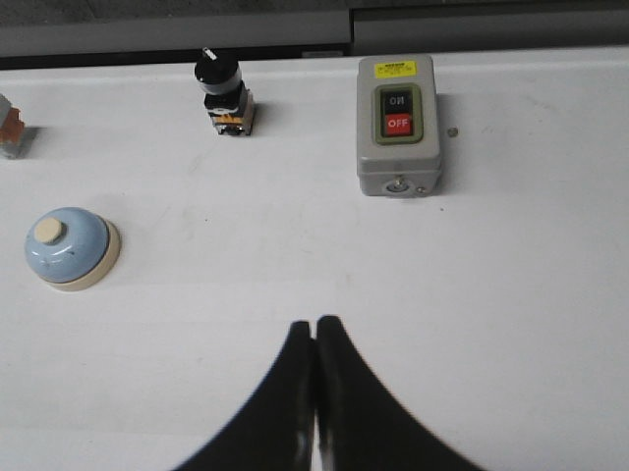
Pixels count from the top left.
How wide must the gripper open to fit around the grey switch box located at (398, 151)? Use cm.
It measures about 5.7 centimeters.
How far away from the viewer does the grey switch box located at (398, 151) sit? Use cm.
33.6 centimeters or so.
How long is the grey switch box located at (398, 151) physically? Use cm.
Somewhere around 10.9 centimeters.
